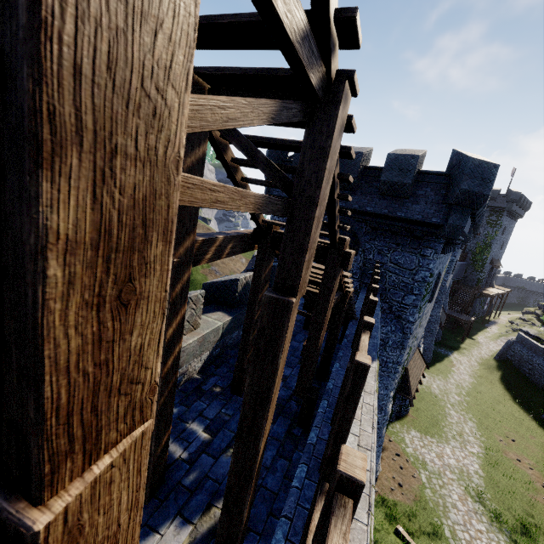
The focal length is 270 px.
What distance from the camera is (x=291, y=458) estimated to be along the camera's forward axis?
16.1 ft

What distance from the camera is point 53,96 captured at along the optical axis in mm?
445

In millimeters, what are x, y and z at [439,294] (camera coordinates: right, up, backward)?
(18284, -2453, -29625)

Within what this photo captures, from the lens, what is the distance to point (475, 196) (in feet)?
36.3

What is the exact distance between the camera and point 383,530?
41.7ft

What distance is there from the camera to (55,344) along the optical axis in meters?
0.56

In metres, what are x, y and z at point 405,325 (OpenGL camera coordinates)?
(6.61, -2.67, -13.44)

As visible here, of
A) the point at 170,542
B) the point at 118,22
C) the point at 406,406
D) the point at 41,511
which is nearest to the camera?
the point at 118,22

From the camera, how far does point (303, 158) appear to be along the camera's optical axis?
2.25 metres

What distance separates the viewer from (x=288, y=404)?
6.25 meters

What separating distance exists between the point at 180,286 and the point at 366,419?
398cm

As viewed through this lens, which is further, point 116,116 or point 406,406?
point 406,406

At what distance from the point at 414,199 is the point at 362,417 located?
35.2 feet

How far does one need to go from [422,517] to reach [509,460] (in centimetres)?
1018

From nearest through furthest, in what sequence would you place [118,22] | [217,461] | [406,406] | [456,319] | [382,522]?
[118,22], [217,461], [382,522], [406,406], [456,319]

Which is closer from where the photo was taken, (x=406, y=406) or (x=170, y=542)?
(x=170, y=542)

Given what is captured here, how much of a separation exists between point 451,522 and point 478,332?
38507 millimetres

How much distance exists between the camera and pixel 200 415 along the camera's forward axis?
5.47 meters

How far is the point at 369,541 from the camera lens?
2941 mm

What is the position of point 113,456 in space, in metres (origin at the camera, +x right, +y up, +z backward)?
(-0.46, -0.53, -0.78)

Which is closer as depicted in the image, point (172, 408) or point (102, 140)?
point (102, 140)

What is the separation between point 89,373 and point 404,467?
70.8 feet

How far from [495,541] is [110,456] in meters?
21.4
